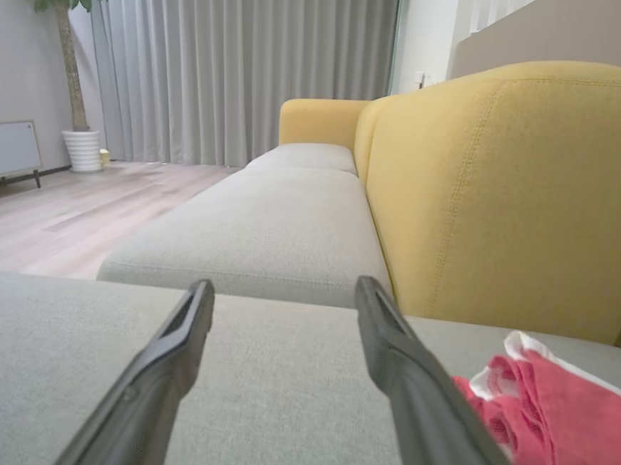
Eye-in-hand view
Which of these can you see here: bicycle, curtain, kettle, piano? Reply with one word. Curtain
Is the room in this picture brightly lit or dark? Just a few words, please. Brightly lit
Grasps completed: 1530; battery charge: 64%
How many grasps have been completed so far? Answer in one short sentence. 1530 grasps have been completed.
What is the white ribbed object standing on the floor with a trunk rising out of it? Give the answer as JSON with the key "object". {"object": "plant pot"}
If I'm looking through this camera, how far away is the surface at (366, 169)? Give it in centimeters. Round it. Tell me briefly. Approximately 164 cm.
